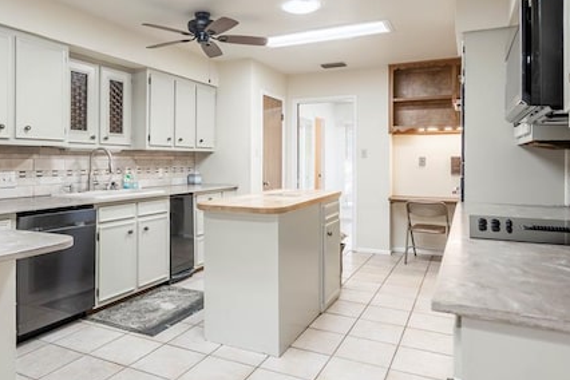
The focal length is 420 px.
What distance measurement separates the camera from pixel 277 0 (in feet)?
10.4

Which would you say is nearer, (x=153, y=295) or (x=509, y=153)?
(x=509, y=153)

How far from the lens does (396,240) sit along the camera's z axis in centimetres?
568

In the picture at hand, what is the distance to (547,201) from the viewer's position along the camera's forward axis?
294 centimetres

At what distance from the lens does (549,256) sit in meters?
1.53

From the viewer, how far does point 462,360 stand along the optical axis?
3.38 feet

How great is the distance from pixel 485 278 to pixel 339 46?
12.0ft

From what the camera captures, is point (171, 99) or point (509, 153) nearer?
point (509, 153)

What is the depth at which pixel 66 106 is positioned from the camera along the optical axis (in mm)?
3205

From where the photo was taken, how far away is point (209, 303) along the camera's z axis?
9.21 ft

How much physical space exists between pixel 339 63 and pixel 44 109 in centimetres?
344

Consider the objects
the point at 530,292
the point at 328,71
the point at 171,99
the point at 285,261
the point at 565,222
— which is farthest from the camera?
the point at 328,71

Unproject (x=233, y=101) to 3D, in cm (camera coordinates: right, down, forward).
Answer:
(-63, -108, 503)

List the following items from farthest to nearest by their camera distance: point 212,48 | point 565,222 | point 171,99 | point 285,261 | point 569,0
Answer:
point 171,99
point 212,48
point 285,261
point 565,222
point 569,0

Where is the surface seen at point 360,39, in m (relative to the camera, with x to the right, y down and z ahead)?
(0.74, -1.51, 4.22)

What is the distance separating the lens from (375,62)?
519 cm

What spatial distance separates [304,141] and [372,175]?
2008 mm

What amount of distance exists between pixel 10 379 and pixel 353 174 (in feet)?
15.1

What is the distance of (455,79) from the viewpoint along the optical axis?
199 inches

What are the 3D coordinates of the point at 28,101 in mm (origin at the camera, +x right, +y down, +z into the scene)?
(-1851, -643, 2893)

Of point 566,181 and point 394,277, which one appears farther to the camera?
point 394,277

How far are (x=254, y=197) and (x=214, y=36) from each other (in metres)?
1.31

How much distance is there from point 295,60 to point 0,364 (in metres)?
4.29
